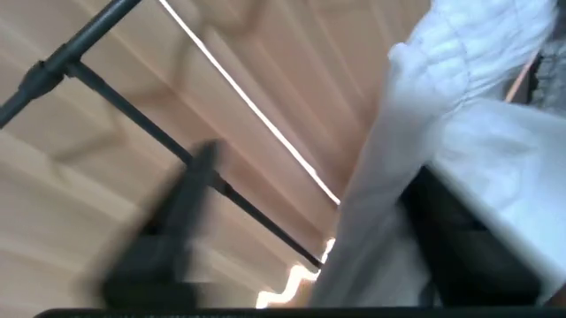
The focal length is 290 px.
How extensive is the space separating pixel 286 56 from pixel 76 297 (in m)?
0.90

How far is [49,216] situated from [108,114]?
0.958ft

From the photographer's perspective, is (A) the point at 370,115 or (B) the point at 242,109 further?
(A) the point at 370,115

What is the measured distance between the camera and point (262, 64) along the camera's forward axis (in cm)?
71.0

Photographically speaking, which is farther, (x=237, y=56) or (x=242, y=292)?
(x=242, y=292)

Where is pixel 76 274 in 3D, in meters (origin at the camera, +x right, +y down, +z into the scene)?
(-0.570, 0.313, 0.797)

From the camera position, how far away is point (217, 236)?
952mm

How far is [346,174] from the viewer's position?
1038 mm

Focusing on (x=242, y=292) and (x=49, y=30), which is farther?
(x=242, y=292)

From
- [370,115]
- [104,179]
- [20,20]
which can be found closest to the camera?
[20,20]

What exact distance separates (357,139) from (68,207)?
84.6cm

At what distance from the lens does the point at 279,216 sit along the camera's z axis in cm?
108.0

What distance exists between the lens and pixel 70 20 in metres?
0.53

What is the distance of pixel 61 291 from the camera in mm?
808

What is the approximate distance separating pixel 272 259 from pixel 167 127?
699 millimetres

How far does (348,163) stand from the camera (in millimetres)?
1023

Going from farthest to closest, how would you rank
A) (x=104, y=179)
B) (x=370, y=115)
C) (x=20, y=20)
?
(x=370, y=115) → (x=104, y=179) → (x=20, y=20)

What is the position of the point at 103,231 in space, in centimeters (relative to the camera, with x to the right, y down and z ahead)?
(-47.8, 19.0, 77.4)

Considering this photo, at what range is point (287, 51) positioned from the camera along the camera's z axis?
28.28 inches

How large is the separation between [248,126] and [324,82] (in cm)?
24.3

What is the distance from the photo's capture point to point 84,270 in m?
0.80

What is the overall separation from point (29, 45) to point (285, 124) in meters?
0.55

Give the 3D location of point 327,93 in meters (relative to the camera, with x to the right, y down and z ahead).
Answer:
(0.130, -0.194, 0.827)
